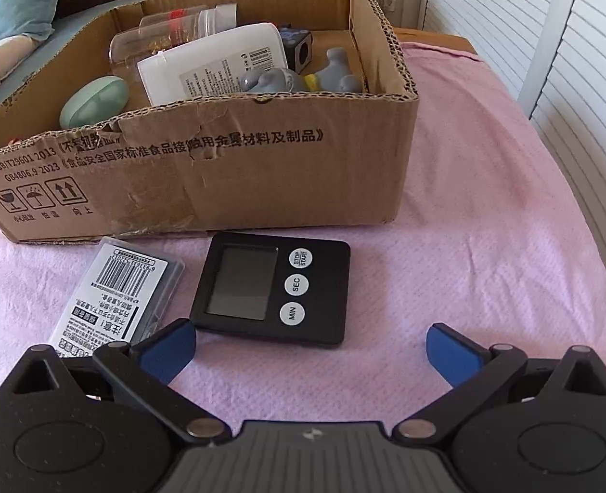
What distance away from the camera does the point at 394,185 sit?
0.149 meters

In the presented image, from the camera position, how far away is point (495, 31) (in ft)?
1.899

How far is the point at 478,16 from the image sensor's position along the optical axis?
637 millimetres

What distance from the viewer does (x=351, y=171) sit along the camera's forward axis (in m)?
0.142

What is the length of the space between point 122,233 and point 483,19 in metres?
0.838

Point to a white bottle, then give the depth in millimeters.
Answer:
(214, 65), 172 millimeters

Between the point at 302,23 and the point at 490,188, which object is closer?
the point at 490,188

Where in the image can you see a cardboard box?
(238, 171)

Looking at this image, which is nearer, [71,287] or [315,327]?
[315,327]

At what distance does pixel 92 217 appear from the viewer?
0.165 metres

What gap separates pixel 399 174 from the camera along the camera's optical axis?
0.144 meters

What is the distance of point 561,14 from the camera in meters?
0.324

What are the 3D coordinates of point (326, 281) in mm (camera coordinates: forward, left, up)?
(158, -10, -16)

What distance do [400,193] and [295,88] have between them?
71 millimetres

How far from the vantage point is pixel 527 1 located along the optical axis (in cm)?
43.3

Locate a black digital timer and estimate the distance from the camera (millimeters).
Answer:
[272,289], 157 millimeters

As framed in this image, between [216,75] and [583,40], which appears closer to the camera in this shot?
[216,75]

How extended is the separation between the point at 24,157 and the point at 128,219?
65mm

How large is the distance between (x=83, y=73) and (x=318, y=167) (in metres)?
0.258

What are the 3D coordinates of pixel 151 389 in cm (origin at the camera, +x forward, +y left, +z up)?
(6.7, 3.2, -3.1)
